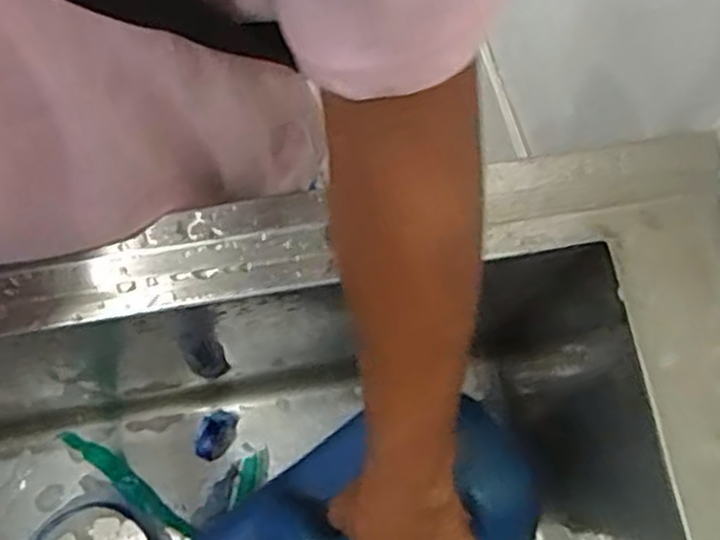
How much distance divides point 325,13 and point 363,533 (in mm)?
318

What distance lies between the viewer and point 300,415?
0.806m

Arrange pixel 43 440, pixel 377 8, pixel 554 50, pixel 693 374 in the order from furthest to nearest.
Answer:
pixel 43 440 → pixel 554 50 → pixel 693 374 → pixel 377 8

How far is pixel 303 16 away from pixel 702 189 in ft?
0.956

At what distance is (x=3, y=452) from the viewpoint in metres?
0.785

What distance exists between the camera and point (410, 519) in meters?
0.450

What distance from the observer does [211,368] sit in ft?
2.634

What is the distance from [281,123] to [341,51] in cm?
21.2

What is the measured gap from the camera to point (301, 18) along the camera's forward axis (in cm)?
27.5

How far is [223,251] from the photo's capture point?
434 mm

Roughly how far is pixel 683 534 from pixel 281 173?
0.330 meters

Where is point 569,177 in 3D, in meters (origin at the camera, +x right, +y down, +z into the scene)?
(0.125, -0.055, 0.459)

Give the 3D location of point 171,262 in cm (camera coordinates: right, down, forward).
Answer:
(-10.6, -0.4, 43.2)

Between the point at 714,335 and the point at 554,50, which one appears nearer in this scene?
the point at 714,335

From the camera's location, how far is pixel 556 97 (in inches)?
27.93

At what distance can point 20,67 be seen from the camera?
0.869ft

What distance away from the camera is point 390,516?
449 mm

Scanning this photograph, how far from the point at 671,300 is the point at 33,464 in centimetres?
64.2

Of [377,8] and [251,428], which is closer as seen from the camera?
[377,8]

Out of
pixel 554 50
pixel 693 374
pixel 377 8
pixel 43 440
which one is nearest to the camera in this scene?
pixel 377 8

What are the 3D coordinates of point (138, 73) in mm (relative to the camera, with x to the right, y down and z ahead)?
(-96, -85, 333)

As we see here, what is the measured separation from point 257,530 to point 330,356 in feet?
0.969

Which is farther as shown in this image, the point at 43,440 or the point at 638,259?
the point at 43,440
